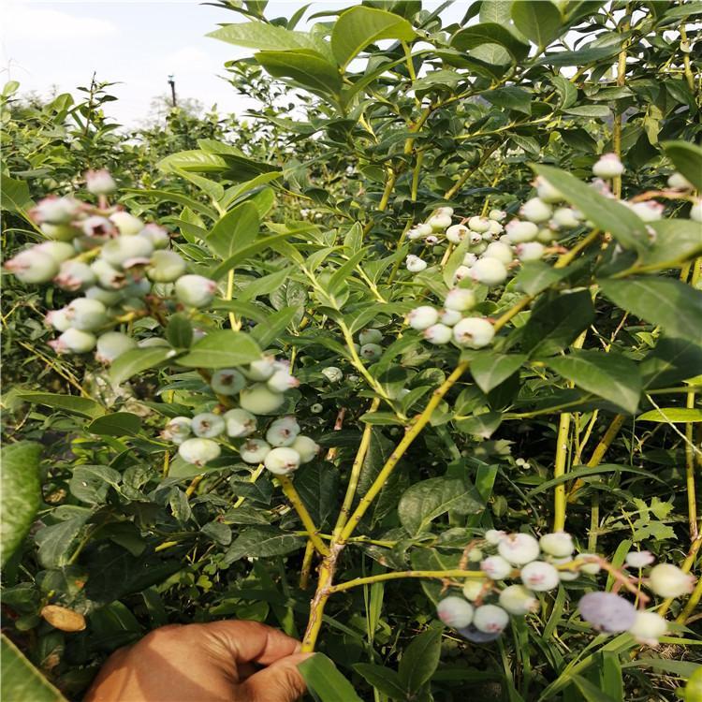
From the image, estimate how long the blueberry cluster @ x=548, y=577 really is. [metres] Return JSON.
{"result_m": 0.105}
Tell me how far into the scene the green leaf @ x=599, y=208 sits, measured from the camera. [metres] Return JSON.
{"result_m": 0.303}
